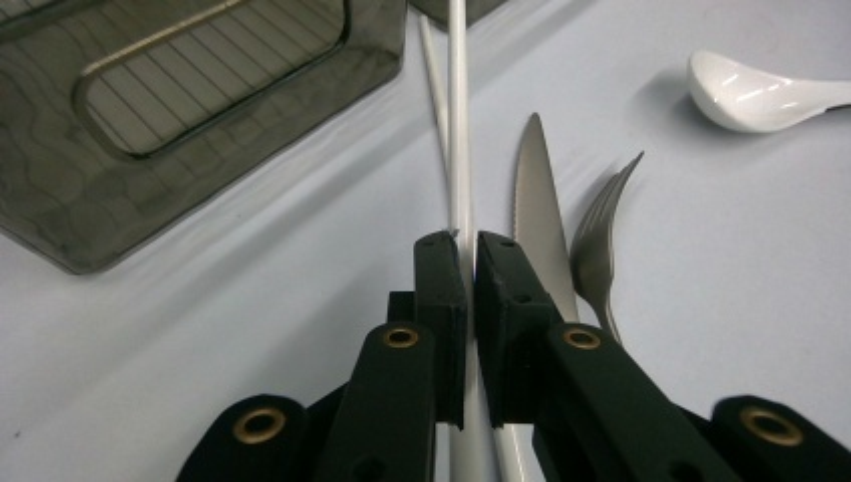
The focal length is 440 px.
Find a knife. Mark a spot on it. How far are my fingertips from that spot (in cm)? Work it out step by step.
Where the fingertips would meet: pixel (462, 270), depth ≈ 11.4 cm
Knife: pixel (538, 231), depth ≈ 16.2 cm
Forward = object depth - fingertip depth = 16.2 - 11.4 = 4.8 cm
Right of the fingertips ≈ 3.3 cm
Down from the fingertips ≈ -1.1 cm
Total distance = √(forward² + right² + down²) = √(4.8² + 3.3² + (-1.1)²) = 5.9 cm
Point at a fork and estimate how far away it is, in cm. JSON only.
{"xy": [593, 254], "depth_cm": 14.8}
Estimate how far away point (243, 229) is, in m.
0.157
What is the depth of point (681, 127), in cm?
19.4
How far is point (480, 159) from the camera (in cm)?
17.8
